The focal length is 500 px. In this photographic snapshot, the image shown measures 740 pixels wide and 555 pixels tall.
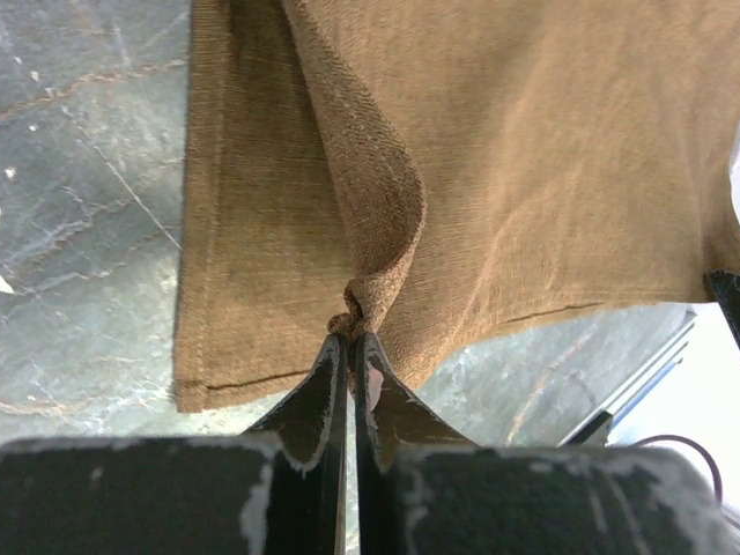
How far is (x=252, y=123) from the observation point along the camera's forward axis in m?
0.160

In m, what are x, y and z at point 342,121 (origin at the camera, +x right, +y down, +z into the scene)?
(-0.008, -0.045, 0.145)

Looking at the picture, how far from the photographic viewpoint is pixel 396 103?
0.195m

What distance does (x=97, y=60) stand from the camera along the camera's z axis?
12.6 centimetres

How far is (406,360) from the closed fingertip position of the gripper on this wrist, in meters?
0.082

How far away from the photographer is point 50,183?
0.129 m

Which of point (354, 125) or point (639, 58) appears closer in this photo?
point (354, 125)

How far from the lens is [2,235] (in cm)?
12.7

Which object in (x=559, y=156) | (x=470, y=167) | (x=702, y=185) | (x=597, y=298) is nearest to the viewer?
(x=470, y=167)

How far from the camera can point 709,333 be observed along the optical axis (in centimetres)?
63.5

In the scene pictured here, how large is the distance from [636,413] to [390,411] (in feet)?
2.079

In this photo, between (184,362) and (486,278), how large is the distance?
16.0 centimetres

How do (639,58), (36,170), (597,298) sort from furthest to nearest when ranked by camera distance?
(597,298) > (639,58) > (36,170)

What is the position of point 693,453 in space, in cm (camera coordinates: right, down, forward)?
(45.5, 24.9, 70.8)

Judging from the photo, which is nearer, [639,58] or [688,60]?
[639,58]

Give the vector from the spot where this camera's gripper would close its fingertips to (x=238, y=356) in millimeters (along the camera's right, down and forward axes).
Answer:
(-45, 11, 41)

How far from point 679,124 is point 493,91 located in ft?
0.740

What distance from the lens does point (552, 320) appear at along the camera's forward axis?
0.354 meters

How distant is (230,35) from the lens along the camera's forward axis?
0.145 meters

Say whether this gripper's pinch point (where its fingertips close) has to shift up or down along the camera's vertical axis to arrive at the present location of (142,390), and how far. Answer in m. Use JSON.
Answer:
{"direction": "down", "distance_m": 0.020}

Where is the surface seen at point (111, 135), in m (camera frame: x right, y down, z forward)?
(-0.071, -0.039, 0.134)

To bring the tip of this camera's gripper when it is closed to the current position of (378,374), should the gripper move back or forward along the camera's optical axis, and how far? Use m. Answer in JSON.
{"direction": "back", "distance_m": 0.043}

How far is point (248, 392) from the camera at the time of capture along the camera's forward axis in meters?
0.198

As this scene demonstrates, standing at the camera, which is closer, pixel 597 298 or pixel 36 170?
pixel 36 170

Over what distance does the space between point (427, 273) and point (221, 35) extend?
0.126 meters

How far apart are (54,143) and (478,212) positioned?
17.4cm

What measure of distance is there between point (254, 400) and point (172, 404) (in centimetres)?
3.4
